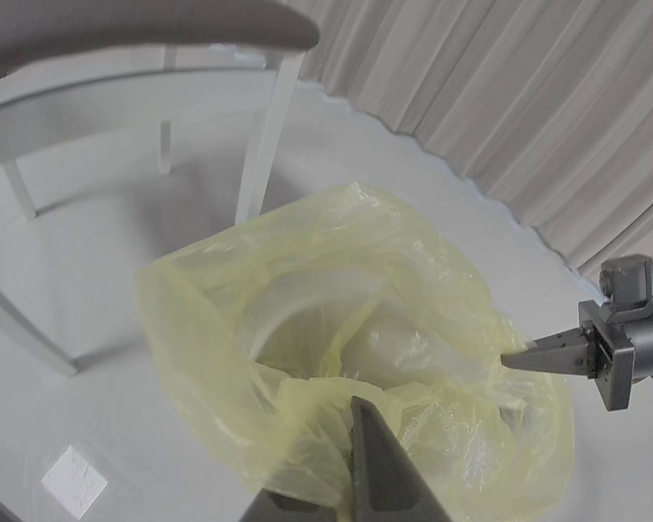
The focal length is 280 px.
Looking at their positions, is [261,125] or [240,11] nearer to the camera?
[240,11]

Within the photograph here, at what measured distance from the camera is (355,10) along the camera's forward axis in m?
0.976

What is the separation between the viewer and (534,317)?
81.9 cm

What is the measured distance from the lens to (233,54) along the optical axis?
134.7cm

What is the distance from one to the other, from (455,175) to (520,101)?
466 mm

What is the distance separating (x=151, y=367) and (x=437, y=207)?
0.991m

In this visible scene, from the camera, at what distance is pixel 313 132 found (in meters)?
1.002

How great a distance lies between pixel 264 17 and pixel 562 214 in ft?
5.109

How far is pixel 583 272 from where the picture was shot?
114.4 cm

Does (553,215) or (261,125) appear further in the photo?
(553,215)

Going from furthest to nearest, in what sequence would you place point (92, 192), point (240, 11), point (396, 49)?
point (396, 49), point (92, 192), point (240, 11)

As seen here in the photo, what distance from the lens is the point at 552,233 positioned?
1.179 m

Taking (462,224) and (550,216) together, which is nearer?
(462,224)

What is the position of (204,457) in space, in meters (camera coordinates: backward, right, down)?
(-0.333, -0.179, 0.285)

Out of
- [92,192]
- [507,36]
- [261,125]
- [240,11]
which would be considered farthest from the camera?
[507,36]

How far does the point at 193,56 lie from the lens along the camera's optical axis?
1.159 meters

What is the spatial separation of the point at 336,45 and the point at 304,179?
888 mm

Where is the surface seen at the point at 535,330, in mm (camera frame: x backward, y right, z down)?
(-782, 710, 238)

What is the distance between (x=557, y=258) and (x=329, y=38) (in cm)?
165.7

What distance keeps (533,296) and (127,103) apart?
1.214 m

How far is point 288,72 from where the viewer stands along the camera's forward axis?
0.770 ft

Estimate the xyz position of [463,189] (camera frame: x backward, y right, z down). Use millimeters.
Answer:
(-1194, 641, -338)

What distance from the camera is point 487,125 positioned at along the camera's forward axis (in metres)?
1.031
